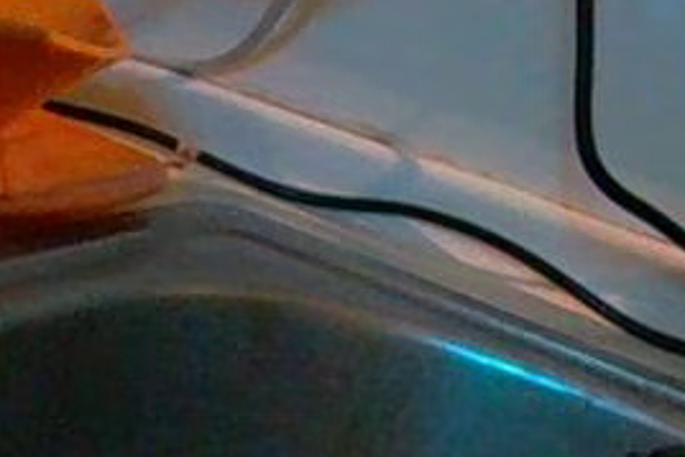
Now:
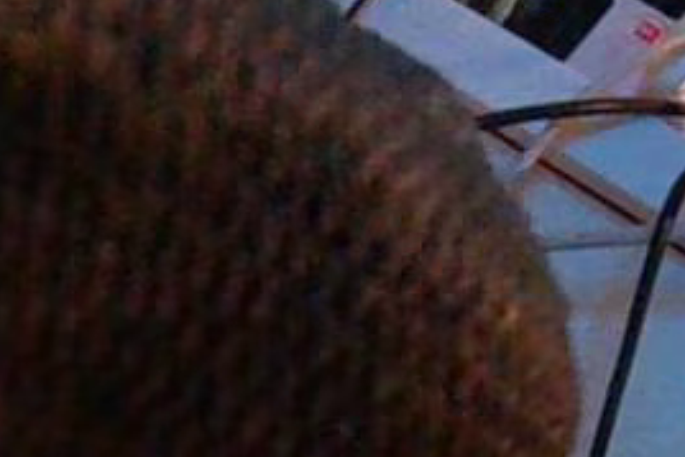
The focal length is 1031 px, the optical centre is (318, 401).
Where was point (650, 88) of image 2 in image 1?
out of view
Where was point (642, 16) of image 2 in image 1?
out of view
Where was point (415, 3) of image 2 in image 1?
out of view
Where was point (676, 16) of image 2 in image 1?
out of view
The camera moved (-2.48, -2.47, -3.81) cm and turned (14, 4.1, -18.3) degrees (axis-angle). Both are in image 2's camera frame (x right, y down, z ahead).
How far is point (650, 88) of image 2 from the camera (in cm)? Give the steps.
Same point in image 1: out of view, so can't triangulate
Depth by eye: about 47.1 cm
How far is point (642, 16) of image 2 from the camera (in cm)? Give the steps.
Same point in image 1: out of view, so can't triangulate
Depth by eye: about 52.7 cm
